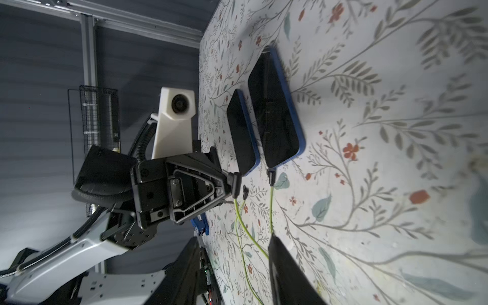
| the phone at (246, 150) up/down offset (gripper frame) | down 46 millimetres |
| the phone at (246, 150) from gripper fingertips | 207 millimetres |
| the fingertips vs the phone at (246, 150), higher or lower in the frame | lower |
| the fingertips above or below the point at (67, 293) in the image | above |
